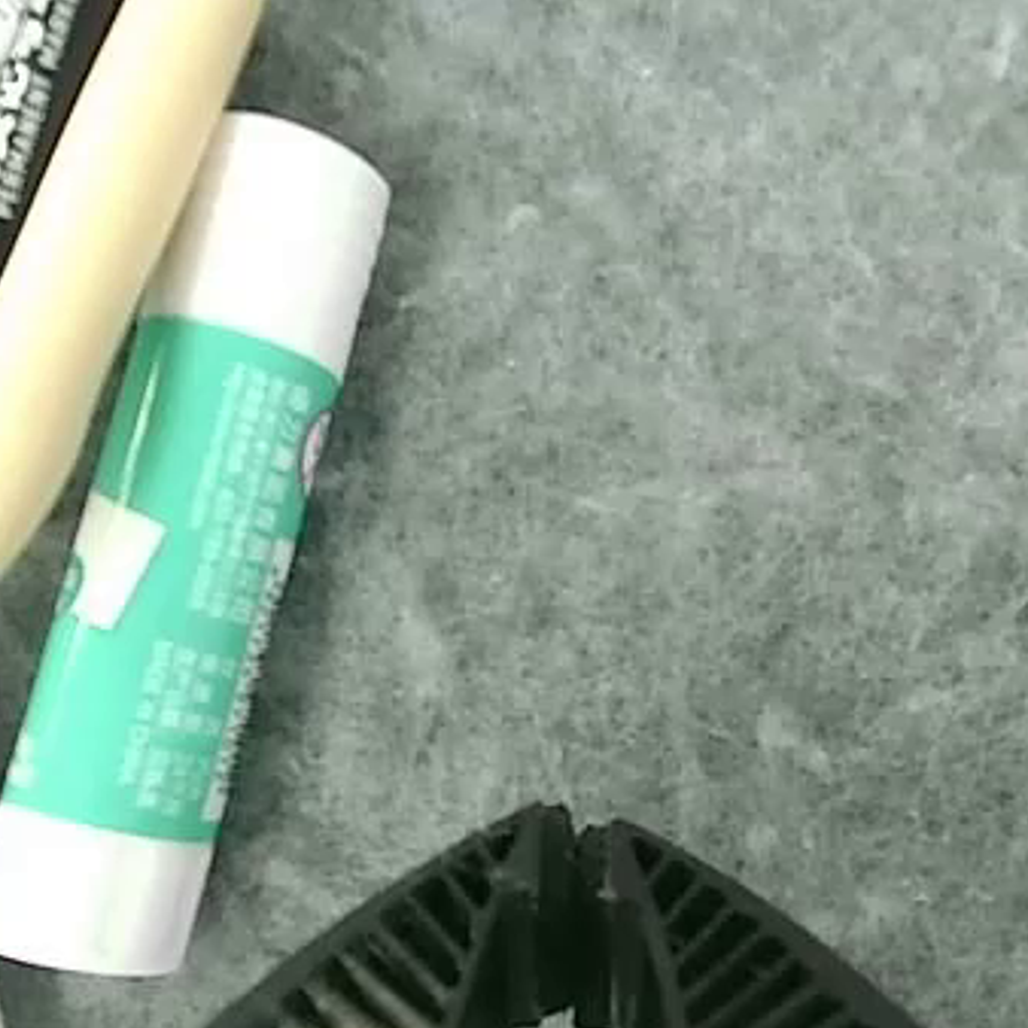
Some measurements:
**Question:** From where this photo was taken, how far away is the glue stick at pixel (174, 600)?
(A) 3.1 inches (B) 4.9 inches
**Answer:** B

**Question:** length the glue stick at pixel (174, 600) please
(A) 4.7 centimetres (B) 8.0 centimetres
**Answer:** B

